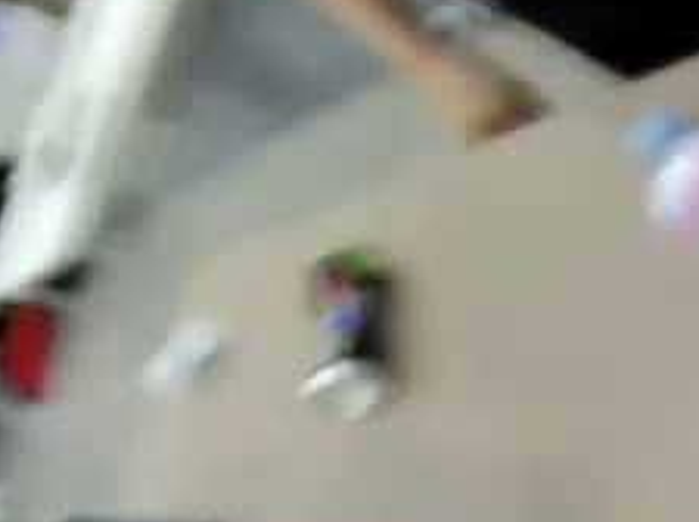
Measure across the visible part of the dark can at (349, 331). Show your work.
True span ≈ 11.9 cm
Endpoints: (349, 250), (349, 421)
Apparent span = 421 - 250 = 171 px
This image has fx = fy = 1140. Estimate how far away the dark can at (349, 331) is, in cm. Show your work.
Depth = focal length * true span / apparent span = 1140 * 11.9 / 171 = 79.3 cm
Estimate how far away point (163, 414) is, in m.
1.135
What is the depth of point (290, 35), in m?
3.909
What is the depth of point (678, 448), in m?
0.527
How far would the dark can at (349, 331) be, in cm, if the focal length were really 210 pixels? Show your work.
Depth = focal length * true span / apparent span = 210 * 11.9 / 171 = 14.6 cm
